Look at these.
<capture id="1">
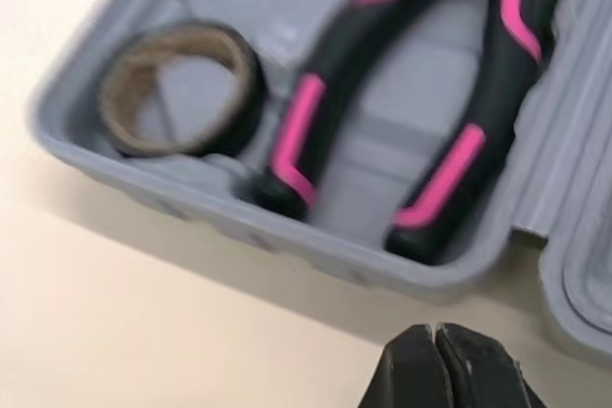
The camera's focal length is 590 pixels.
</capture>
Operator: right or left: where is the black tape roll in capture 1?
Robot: left
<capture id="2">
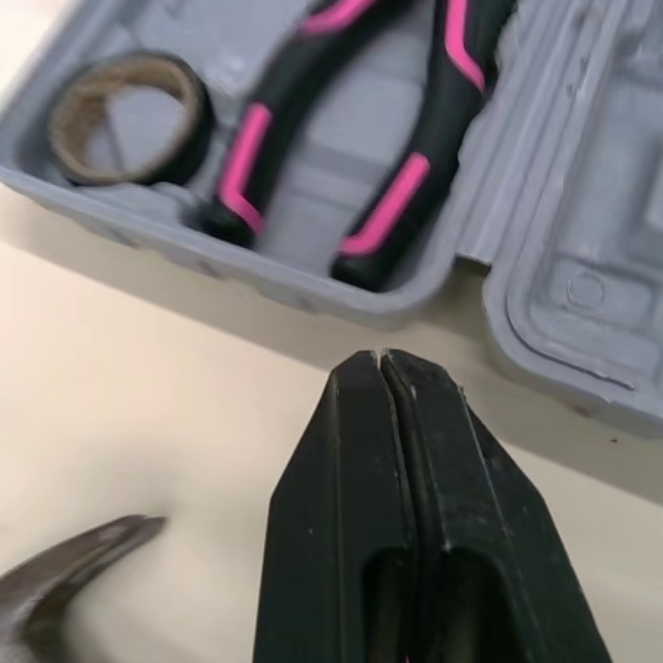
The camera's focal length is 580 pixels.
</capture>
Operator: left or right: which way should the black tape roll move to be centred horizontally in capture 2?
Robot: right
